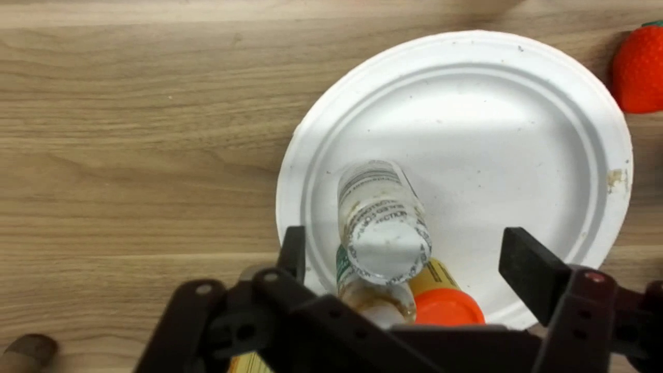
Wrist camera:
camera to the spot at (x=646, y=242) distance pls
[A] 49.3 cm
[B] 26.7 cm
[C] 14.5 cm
B

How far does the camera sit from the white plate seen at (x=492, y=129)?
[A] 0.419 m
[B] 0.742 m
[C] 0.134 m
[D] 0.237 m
D

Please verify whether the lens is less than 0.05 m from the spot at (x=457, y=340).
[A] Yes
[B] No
B

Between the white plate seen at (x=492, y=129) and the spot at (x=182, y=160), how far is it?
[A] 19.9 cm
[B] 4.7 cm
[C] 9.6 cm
A

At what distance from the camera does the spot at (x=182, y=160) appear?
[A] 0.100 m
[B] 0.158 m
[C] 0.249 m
C

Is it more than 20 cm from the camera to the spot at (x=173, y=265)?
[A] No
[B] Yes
B

